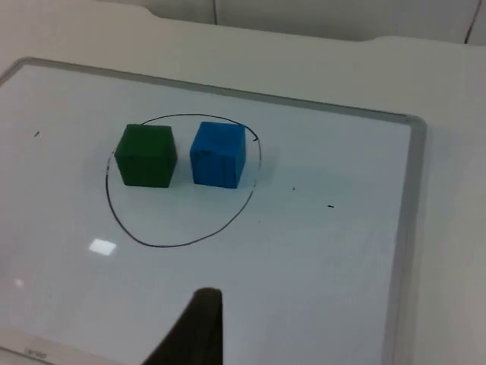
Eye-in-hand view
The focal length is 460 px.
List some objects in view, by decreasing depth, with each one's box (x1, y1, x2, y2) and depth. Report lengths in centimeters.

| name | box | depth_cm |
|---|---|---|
| green cube | [115, 125, 177, 188] | 47.8 |
| blue cube | [190, 122, 246, 189] | 47.6 |
| whiteboard | [0, 62, 424, 365] | 43.6 |

